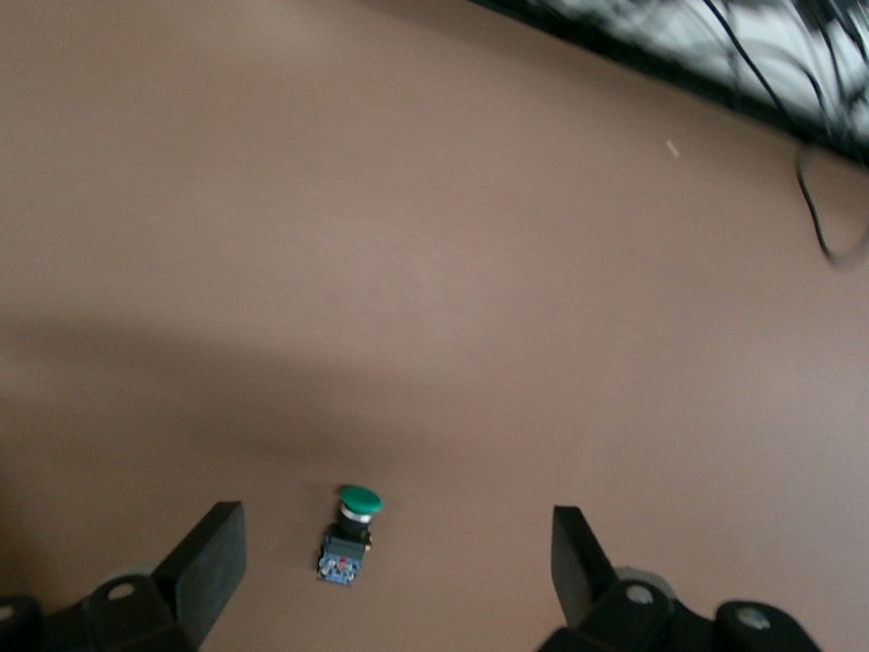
how much sideways and how much vertical for the gripper to target the green-capped button at column 350, row 531
[meters] Reply in plain English. Answer: Just 0.063 meters to the left and 0.151 meters down.
Tell me the along-axis distance from the gripper's tips to the green-capped button at column 350, row 531. [meters] Reply in plain English. Answer: About 0.279 meters along the axis.
